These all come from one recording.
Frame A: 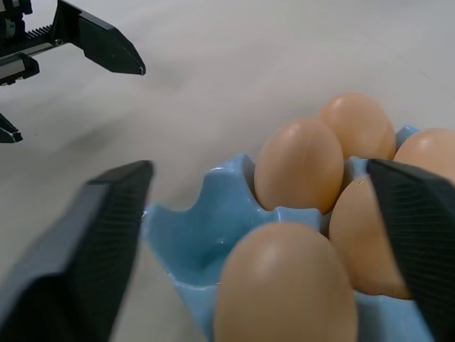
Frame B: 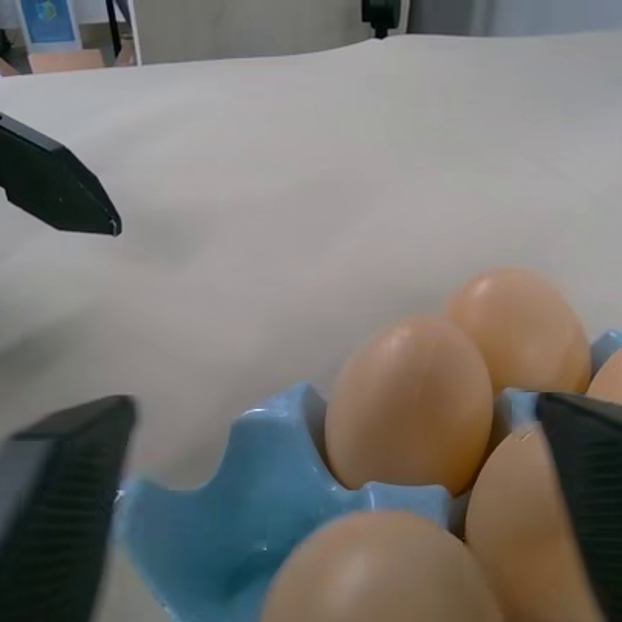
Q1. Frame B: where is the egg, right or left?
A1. right

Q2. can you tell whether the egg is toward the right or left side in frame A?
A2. right

